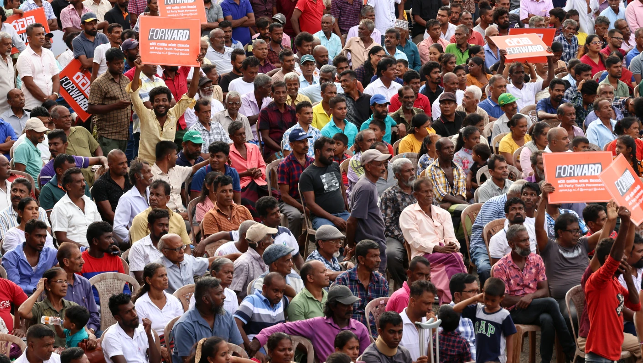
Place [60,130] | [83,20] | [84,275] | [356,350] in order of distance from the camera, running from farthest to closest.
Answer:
[83,20], [60,130], [84,275], [356,350]

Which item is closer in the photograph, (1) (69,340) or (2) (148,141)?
(1) (69,340)

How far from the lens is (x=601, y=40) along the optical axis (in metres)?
32.9

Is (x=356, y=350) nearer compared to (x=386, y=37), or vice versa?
(x=356, y=350)

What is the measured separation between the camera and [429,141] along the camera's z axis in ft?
73.2

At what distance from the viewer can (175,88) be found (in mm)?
25875

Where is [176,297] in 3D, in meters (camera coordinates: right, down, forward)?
(-1.25, 1.00, 16.14)

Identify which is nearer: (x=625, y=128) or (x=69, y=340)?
(x=69, y=340)

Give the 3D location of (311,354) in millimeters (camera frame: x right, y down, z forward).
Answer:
(-78, 1365, 14805)

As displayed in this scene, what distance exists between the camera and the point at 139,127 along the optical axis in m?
23.5

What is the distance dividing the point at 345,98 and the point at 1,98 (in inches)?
181

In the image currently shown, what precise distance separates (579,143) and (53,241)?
6.56m

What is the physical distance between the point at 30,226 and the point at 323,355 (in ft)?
11.4

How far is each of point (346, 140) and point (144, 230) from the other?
5137 millimetres

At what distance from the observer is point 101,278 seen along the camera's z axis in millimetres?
16609

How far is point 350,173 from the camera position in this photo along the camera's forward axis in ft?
71.1

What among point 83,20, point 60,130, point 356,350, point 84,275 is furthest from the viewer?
point 83,20

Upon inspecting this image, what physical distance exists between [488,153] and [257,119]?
4376mm

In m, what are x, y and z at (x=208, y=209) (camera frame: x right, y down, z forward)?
(-1.23, 0.30, 20.25)

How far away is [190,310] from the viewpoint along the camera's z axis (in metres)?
14.8

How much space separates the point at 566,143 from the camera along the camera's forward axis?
72.2ft

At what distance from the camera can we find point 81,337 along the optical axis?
49.1 feet

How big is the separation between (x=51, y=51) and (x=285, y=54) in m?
3.40
